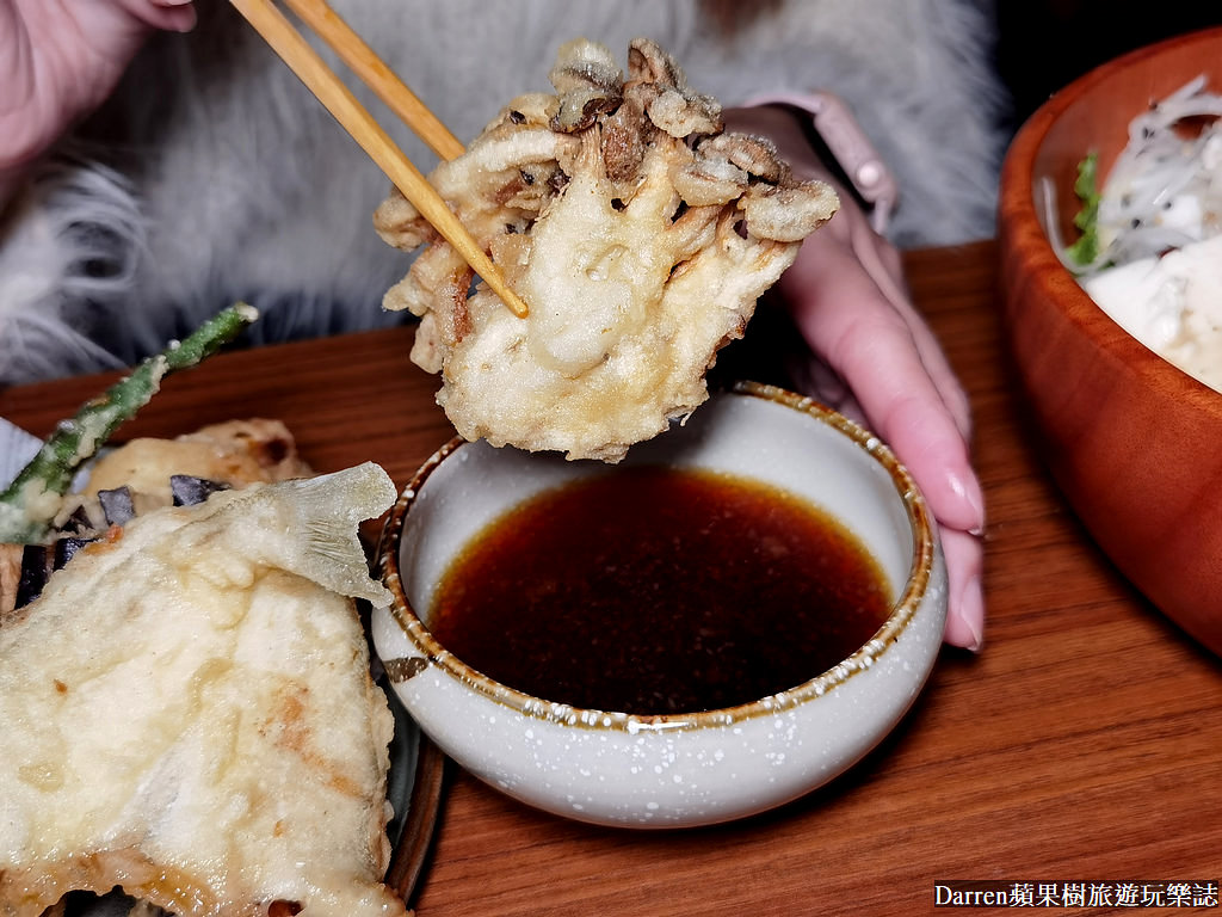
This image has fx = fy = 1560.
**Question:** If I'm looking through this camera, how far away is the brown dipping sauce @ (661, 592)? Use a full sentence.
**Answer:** Relative to the camera, the brown dipping sauce @ (661, 592) sits at a depth of 33.2 centimetres.

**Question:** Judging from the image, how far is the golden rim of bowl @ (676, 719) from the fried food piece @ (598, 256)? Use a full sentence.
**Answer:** The golden rim of bowl @ (676, 719) and the fried food piece @ (598, 256) are 8.7 centimetres apart.

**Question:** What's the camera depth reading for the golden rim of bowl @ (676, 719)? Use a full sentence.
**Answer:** Relative to the camera, the golden rim of bowl @ (676, 719) sits at a depth of 26.8 centimetres.

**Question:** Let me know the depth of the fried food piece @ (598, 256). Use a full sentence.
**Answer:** The range from the camera to the fried food piece @ (598, 256) is 29.1 centimetres.

